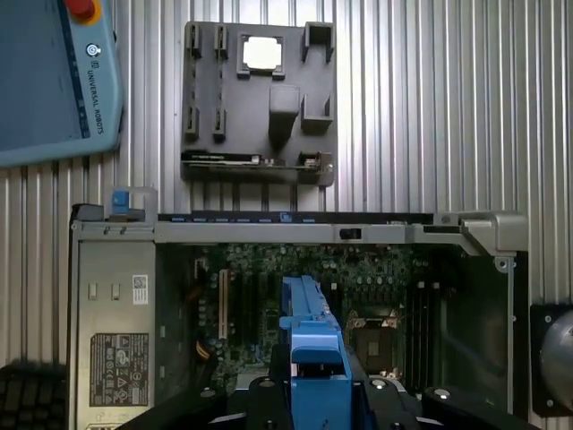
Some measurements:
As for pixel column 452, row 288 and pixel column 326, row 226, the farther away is pixel column 452, row 288.
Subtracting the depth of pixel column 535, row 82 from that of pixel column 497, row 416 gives -419 millimeters.
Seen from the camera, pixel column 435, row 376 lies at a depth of 467 millimeters.
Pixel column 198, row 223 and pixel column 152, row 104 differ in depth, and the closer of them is pixel column 198, row 223.
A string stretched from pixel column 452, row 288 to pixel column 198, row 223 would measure 331 millimeters.
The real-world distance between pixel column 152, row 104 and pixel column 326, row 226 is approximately 311 millimeters.
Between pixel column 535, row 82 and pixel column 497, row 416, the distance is 577 millimeters.
